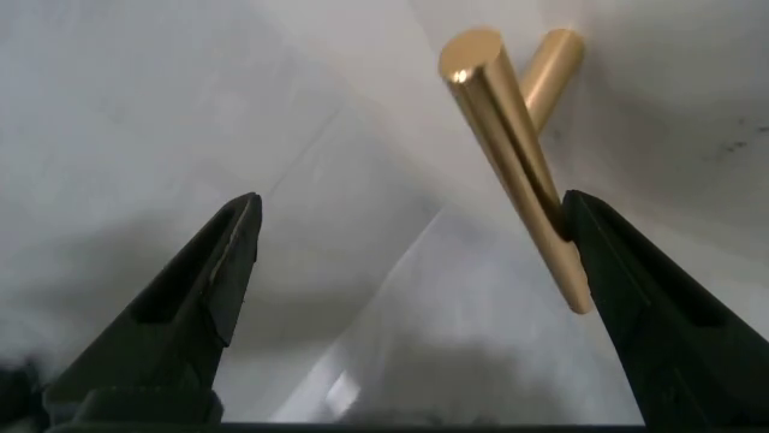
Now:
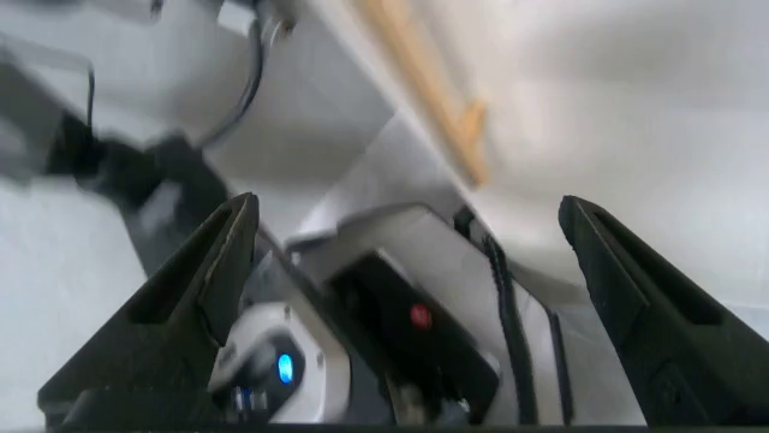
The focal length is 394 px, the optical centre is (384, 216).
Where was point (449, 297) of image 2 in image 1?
out of view
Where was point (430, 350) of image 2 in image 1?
out of view
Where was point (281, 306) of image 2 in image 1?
out of view
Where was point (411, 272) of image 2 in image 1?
out of view
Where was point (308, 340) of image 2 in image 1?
out of view
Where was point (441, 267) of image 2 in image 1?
out of view
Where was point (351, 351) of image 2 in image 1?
out of view
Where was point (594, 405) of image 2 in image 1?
out of view
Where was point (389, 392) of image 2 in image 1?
out of view
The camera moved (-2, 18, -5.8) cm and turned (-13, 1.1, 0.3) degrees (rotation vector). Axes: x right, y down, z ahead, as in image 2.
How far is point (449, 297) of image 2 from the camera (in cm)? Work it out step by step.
Match in image 1: out of view, so can't triangulate
Depth: about 70.3 cm
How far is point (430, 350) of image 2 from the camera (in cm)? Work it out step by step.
Match in image 1: out of view, so can't triangulate
Depth: about 68.4 cm
